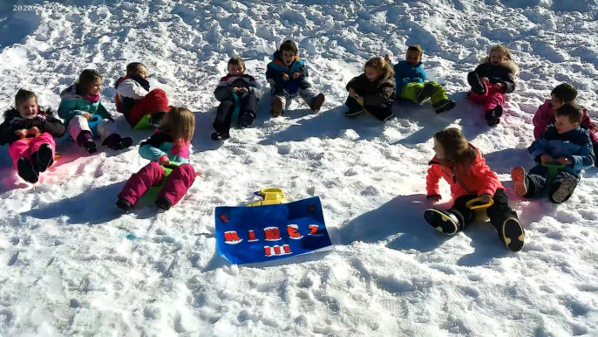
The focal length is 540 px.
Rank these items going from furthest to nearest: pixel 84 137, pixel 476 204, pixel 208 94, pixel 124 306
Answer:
1. pixel 208 94
2. pixel 84 137
3. pixel 476 204
4. pixel 124 306

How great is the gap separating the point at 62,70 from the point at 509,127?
638 cm

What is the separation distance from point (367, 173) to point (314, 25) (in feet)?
14.6

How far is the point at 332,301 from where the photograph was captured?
3.81 metres

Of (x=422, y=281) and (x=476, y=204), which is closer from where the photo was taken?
(x=422, y=281)

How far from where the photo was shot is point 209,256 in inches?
169

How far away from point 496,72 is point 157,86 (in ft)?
15.3

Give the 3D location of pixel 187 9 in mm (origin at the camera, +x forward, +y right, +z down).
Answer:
(9742, -2013, -2882)

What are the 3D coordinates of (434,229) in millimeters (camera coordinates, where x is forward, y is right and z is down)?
(4734, 1193, 533)

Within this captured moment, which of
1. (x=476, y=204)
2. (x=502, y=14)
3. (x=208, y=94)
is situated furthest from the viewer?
(x=502, y=14)

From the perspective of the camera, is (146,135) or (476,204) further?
(146,135)

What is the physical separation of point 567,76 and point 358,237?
16.4ft

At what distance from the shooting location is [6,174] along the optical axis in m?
5.55

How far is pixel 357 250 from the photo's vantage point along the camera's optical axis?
4.39 meters

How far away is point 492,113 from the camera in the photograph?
22.3 ft

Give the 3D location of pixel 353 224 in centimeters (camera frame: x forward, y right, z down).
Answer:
(480, 49, 50)

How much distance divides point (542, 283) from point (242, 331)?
2217mm

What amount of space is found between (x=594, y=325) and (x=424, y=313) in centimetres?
109

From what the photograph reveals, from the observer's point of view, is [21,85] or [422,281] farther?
[21,85]

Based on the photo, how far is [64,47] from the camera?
8625 millimetres

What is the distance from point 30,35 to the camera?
8867mm

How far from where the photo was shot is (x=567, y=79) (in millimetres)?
7750

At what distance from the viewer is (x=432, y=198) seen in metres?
5.17
